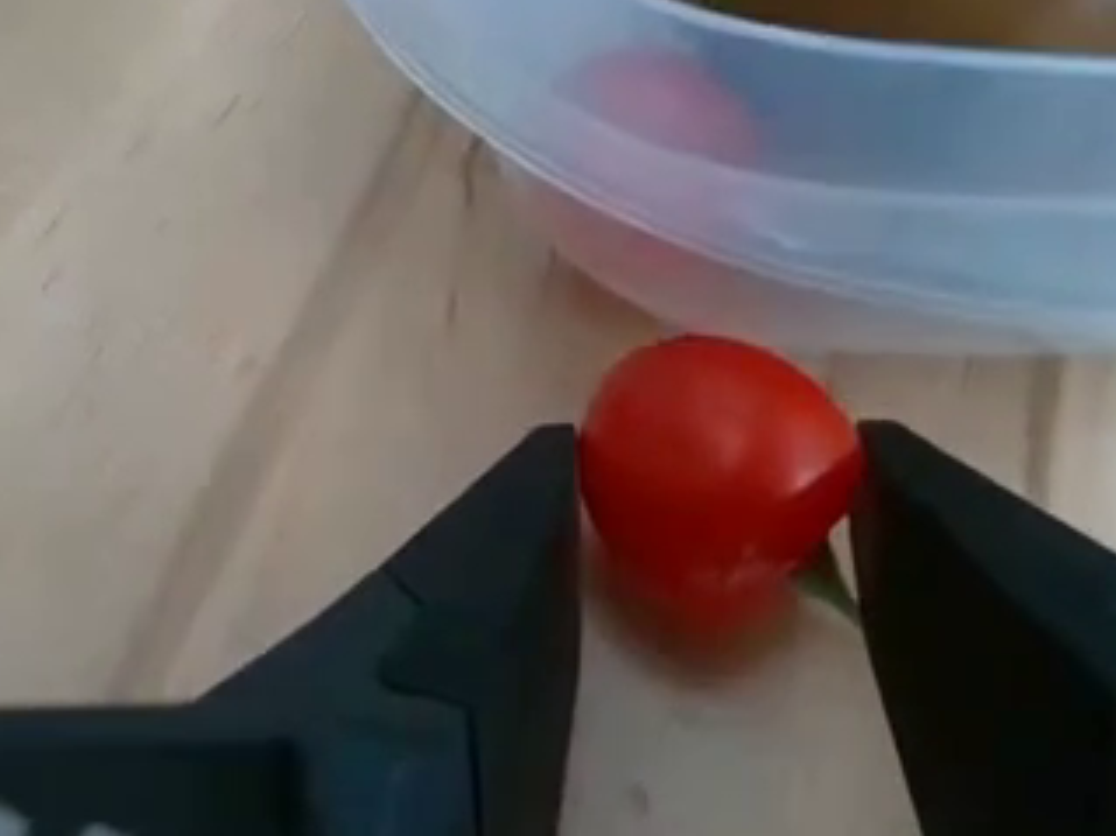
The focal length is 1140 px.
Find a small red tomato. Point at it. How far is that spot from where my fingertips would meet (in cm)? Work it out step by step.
Where the fingertips would meet: at (734, 472), depth ~ 10.9 cm
Small red tomato: at (708, 470), depth ~ 9.7 cm
Forward = object depth - fingertip depth = 9.7 - 10.9 = -1.2 cm
Right of the fingertips ~ -0.3 cm
Down from the fingertips ~ -0.2 cm
Total distance = sqrt(forward**2 + right**2 + down**2) = sqrt((-1.2)**2 + (-0.3)**2 + (-0.2)**2) = 1.3 cm
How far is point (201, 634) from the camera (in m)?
0.105
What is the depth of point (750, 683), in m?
0.105
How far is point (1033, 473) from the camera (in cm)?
11.9
